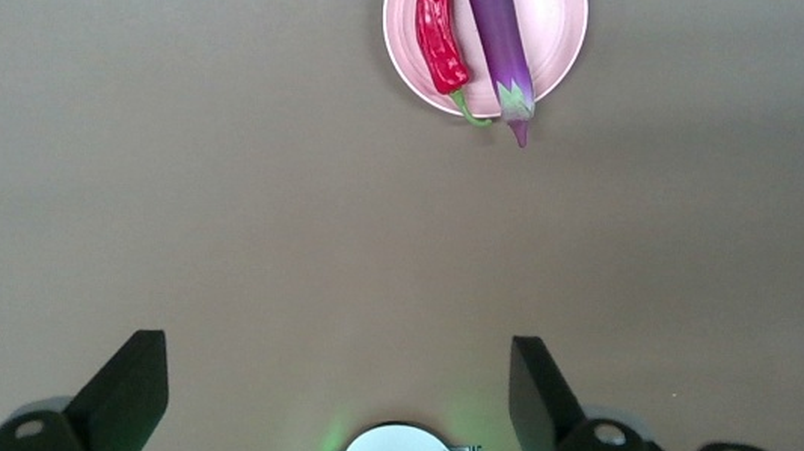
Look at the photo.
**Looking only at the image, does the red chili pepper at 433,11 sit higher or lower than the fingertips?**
The red chili pepper at 433,11 is higher in the image.

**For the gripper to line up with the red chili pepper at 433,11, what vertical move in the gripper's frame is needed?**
Just 15.9 cm up.

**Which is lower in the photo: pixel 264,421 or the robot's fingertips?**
In the photo, pixel 264,421 appears lower than the robot's fingertips.

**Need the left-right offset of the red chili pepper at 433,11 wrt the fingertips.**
That's 6.5 cm to the right.

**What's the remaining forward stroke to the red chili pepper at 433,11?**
41.1 cm forward.

